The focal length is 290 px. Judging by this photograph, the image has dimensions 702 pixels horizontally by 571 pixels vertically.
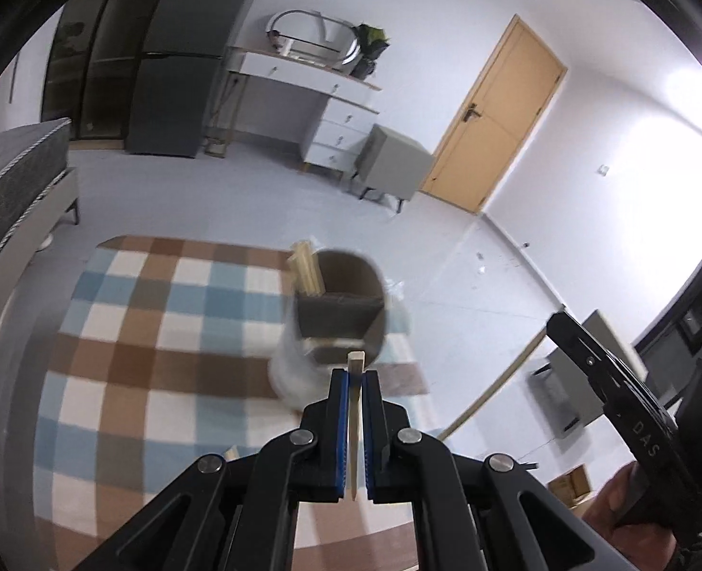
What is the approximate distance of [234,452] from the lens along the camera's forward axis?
10.65 inches

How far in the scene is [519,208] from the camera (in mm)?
2578

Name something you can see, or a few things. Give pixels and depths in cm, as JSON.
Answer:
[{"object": "holder", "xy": [340, 312], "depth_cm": 31.7}, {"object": "checked cloth", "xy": [163, 345], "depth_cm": 32.5}]

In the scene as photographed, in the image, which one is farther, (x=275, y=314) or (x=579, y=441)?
(x=579, y=441)

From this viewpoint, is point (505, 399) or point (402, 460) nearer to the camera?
point (402, 460)

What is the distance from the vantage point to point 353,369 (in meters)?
0.115

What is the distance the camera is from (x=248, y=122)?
1848 mm

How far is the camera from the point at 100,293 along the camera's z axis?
32.4 cm

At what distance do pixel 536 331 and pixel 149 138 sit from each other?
262.0 cm

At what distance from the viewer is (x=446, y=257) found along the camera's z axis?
175.5cm

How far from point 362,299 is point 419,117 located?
231.6cm

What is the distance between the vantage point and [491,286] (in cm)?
174.9

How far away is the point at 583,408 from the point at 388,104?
2310 mm

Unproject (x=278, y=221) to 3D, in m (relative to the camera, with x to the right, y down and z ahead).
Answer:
(-0.330, -0.296, 1.301)

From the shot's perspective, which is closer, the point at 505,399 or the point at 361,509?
the point at 361,509

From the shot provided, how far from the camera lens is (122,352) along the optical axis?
28.8 cm

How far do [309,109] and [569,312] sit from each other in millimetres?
2655

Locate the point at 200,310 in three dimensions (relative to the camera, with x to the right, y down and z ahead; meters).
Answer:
(-0.220, 0.033, 0.391)
